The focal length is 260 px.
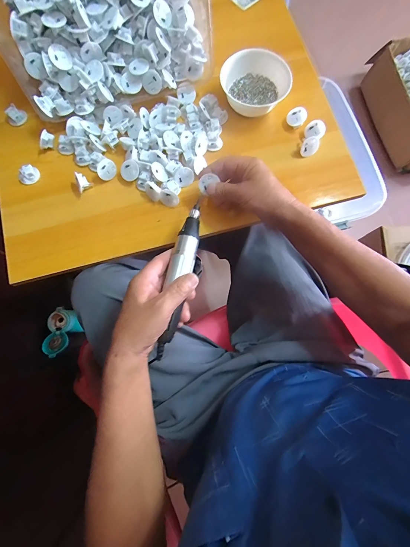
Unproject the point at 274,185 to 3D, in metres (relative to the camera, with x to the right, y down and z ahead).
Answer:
(0.094, -0.118, 0.354)

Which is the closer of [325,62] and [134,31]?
[134,31]

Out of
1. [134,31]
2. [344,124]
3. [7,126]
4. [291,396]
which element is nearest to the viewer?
[291,396]

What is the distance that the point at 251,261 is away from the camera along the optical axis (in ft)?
1.641

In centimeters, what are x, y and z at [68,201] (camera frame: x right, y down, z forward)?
(-22.8, -11.9, 43.4)

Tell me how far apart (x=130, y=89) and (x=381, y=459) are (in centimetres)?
57.0

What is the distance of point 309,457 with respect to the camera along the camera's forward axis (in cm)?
24.5

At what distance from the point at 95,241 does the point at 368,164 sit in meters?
0.737

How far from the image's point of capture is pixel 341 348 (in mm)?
461

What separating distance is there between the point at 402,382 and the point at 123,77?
1.898 feet

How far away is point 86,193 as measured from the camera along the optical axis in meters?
0.435

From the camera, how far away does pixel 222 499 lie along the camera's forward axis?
0.241 metres

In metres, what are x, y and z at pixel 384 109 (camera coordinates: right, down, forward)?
(0.637, -0.579, 0.925)

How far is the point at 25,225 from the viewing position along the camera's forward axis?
0.420 metres

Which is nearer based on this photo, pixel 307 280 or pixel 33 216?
pixel 33 216

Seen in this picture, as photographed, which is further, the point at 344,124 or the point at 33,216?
the point at 344,124

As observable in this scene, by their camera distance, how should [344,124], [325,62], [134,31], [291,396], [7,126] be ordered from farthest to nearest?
[325,62], [344,124], [7,126], [134,31], [291,396]

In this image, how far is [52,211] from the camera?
431 millimetres

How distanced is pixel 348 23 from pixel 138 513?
2398 mm

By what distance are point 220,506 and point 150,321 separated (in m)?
0.181

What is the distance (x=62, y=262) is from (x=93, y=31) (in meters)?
0.347

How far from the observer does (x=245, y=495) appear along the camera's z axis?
0.778 ft

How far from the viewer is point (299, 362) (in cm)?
43.0
